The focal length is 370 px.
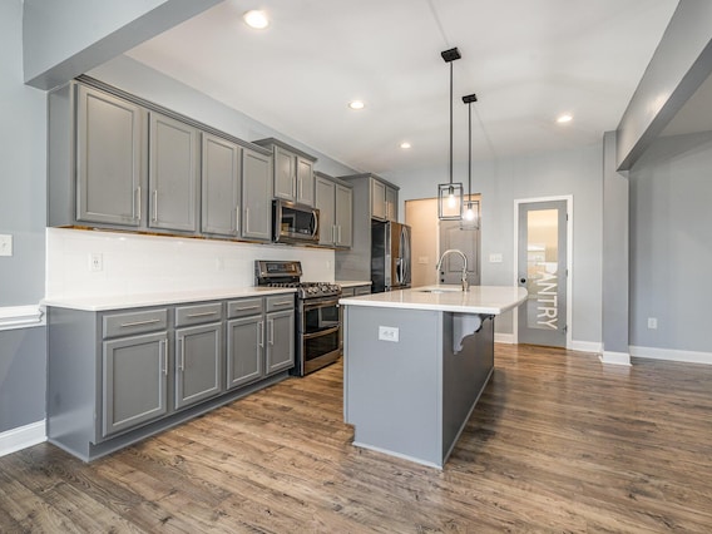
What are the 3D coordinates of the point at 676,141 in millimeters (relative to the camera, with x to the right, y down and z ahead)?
(3726, -1468, 4373)

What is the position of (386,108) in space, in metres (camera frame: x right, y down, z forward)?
(0.30, -1.57, 3.69)

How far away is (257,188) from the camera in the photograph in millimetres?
3534

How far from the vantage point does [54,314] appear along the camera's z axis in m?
2.28

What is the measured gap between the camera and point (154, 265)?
2936mm

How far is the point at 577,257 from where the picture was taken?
16.0 feet

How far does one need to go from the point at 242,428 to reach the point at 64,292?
1.45 metres

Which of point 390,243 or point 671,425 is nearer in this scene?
point 671,425

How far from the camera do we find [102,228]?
2352 mm

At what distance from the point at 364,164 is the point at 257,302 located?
10.9ft

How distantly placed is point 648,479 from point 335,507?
5.32ft

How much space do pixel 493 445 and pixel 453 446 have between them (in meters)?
0.26

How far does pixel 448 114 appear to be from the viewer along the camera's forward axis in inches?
152

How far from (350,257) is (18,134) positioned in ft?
12.2

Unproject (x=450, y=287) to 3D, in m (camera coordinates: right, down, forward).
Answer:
(0.93, 0.20, 3.70)

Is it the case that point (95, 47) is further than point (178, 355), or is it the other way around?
point (178, 355)

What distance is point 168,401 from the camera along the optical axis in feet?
7.93

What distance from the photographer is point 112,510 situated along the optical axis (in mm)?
1659

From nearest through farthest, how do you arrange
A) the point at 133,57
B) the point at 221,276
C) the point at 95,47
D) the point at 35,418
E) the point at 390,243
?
the point at 95,47 → the point at 35,418 → the point at 133,57 → the point at 221,276 → the point at 390,243

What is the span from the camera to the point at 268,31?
2466 mm

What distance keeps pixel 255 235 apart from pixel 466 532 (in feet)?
9.12

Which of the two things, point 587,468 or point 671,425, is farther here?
point 671,425

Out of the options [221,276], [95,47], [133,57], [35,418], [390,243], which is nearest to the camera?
[95,47]
